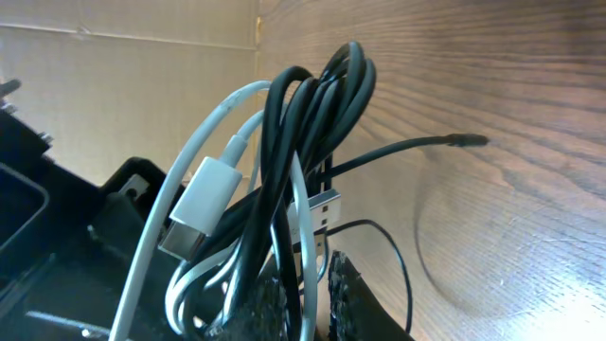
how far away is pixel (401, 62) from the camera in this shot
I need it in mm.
about 327 mm
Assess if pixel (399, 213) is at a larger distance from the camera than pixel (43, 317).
yes
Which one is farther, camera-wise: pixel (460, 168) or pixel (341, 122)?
pixel (460, 168)
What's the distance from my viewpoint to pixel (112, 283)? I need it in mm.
about 134 mm
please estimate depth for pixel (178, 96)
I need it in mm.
about 826 mm
